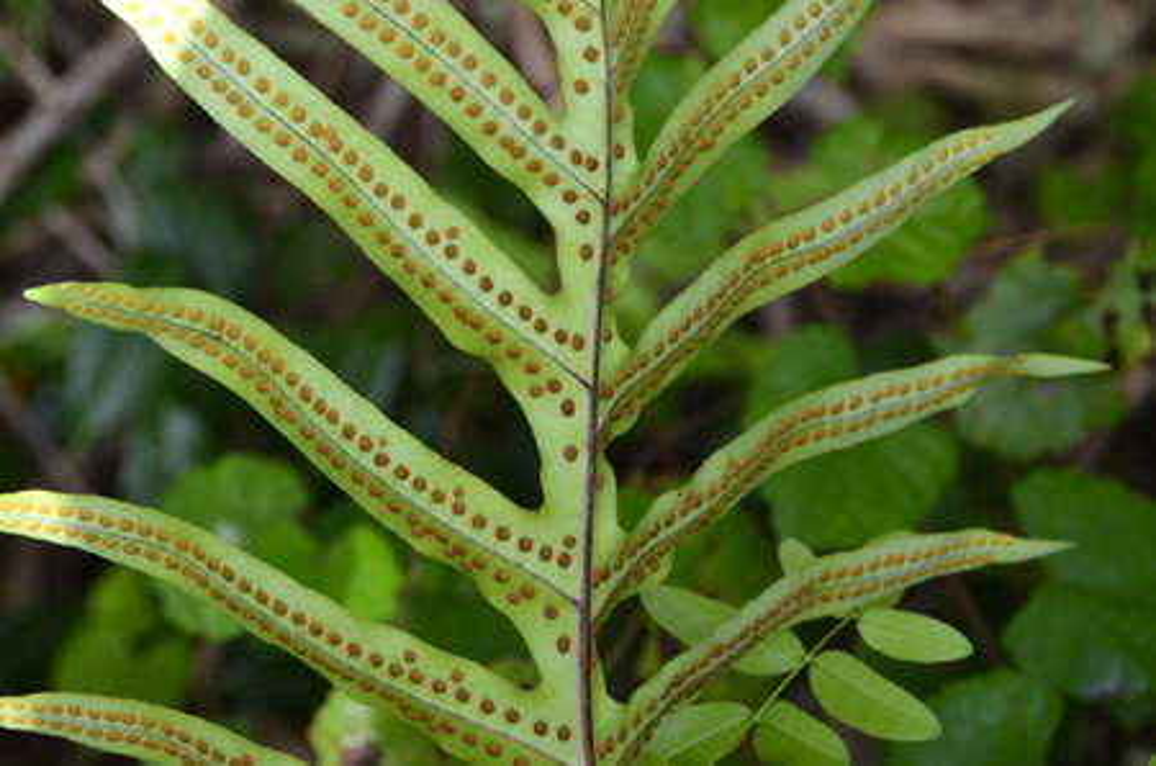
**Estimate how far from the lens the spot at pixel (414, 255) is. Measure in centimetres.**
About 32.3 centimeters.

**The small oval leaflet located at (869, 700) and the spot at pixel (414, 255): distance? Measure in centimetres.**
The distance is about 11.2 centimeters.

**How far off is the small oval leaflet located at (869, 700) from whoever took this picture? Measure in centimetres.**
Approximately 33.9 centimeters.

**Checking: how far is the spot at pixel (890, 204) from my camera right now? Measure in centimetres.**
It's roughly 33.0 centimeters from the lens.

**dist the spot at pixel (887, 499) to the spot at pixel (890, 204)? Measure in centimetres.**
It's about 11.7 centimeters.

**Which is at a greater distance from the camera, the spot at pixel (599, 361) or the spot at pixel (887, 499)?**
The farther one is the spot at pixel (887, 499).

